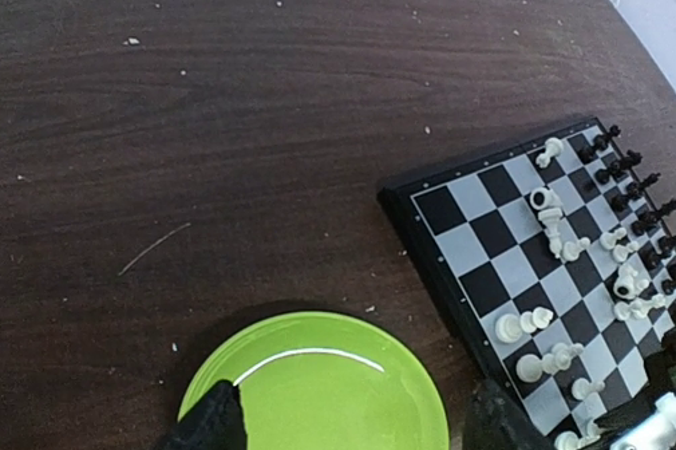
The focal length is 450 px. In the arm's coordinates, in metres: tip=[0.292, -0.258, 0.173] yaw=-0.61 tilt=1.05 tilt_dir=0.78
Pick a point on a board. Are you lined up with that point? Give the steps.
Board: pixel (465, 221)
Going straight down, the gripper lands at: (266, 420)
Error right in the image ≈ 0.126 m
Error up in the image ≈ 0.137 m
Image right, in the arm's axes = (cos(yaw), sin(yaw)) = (cos(-0.61), sin(-0.61)) = (0.820, -0.573)
Image up, in the arm's axes = (-sin(yaw), cos(yaw)) = (0.573, 0.820)
Move = error right · image right + error up · image up = 0.126 · (0.820, -0.573) + 0.137 · (0.573, 0.820) = (0.182, 0.040) m
Target = tip + move = (0.292, -0.258) + (0.182, 0.040) = (0.474, -0.218) m
Distance to move = √(0.182² + 0.040²) = 0.186 m
Lined up (within 0.02 m)? 0.186 ≥ 0.02, so no
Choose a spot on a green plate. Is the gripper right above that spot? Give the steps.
Green plate: pixel (343, 405)
Going straight down, the gripper lands at: (266, 420)
Error right in the image ≈ 0.044 m
Error up in the image ≈ 0.012 m
Image right, in the arm's axes = (cos(yaw), sin(yaw)) = (cos(-0.61), sin(-0.61)) = (0.820, -0.573)
Image up, in the arm's axes = (-sin(yaw), cos(yaw)) = (0.573, 0.820)
Move = error right · image right + error up · image up = 0.044 · (0.820, -0.573) + 0.012 · (0.573, 0.820) = (0.043, -0.015) m
Target = tip + move = (0.292, -0.258) + (0.043, -0.015) = (0.335, -0.273) m
Distance to move = √(0.043² + (-0.015)²) = 0.046 m
Lined up (within 0.02 m)? 0.046 ≥ 0.02, so no
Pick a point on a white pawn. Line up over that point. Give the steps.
White pawn: pixel (554, 145)
Going straight down, the gripper lands at: (266, 420)
Error right in the image ≈ 0.227 m
Error up in the image ≈ 0.221 m
Image right, in the arm's axes = (cos(yaw), sin(yaw)) = (cos(-0.61), sin(-0.61)) = (0.820, -0.573)
Image up, in the arm's axes = (-sin(yaw), cos(yaw)) = (0.573, 0.820)
Move = error right · image right + error up · image up = 0.227 · (0.820, -0.573) + 0.221 · (0.573, 0.820) = (0.313, 0.051) m
Target = tip + move = (0.292, -0.258) + (0.313, 0.051) = (0.605, -0.207) m
Distance to move = √(0.313² + 0.051²) = 0.317 m
Lined up to begin with (within 0.02 m)? 0.317 ≥ 0.02, so no
